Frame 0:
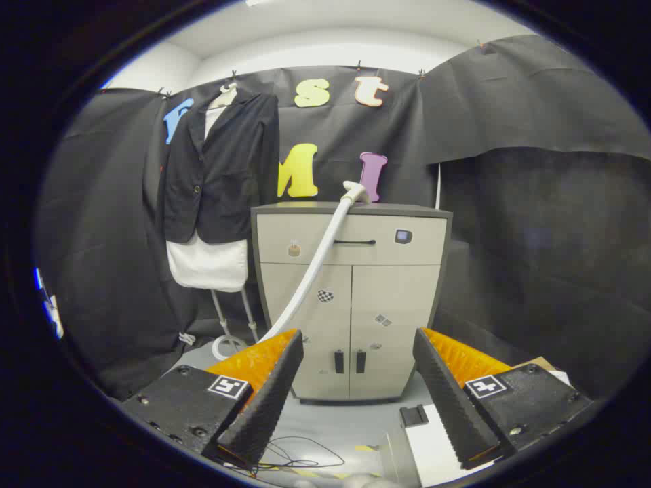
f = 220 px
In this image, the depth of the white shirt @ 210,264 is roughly 67.0cm.
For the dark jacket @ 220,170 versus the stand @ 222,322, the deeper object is the stand.
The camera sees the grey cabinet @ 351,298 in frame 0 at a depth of 60.3cm.
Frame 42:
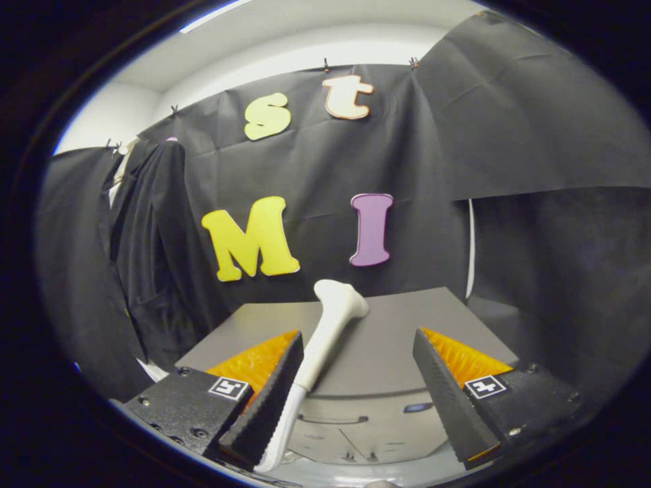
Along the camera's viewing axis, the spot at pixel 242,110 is 76.5cm out.
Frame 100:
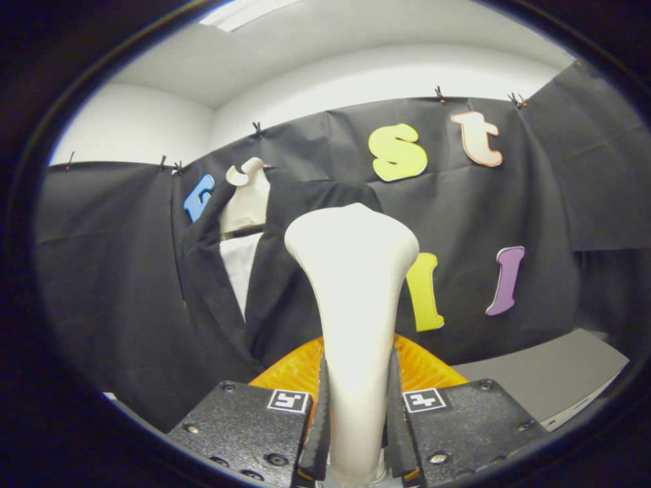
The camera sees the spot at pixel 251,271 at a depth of 29.3cm.
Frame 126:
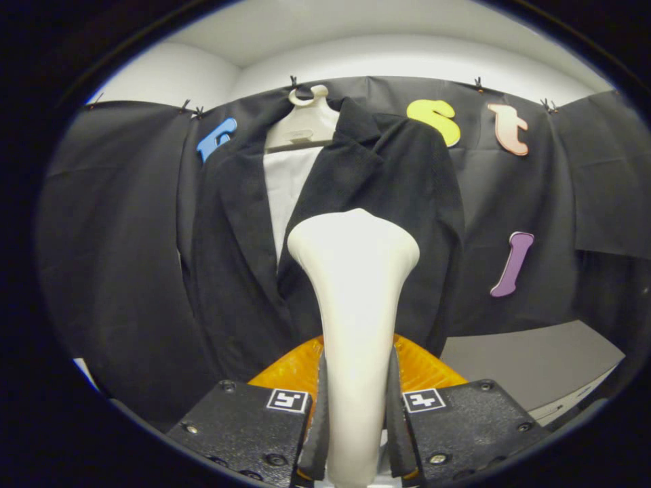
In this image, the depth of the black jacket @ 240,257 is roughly 26.9cm.
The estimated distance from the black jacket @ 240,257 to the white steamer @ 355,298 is 20.3cm.
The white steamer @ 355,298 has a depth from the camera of 11.2cm.
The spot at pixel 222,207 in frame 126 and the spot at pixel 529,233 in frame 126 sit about 91.7cm from each other.
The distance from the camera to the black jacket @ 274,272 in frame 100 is 28.4cm.
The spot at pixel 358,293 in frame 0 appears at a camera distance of 59.6cm.
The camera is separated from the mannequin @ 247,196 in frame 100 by 34.9cm.
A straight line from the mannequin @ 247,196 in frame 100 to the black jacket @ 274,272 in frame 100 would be 16.3cm long.
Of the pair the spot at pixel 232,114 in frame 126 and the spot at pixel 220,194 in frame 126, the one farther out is the spot at pixel 232,114 in frame 126.
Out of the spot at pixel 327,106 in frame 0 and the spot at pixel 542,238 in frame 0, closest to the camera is the spot at pixel 542,238 in frame 0.
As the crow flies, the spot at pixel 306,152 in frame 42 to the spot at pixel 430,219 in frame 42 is 54.9cm.
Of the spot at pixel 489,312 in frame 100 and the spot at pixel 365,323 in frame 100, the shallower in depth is the spot at pixel 365,323 in frame 100.
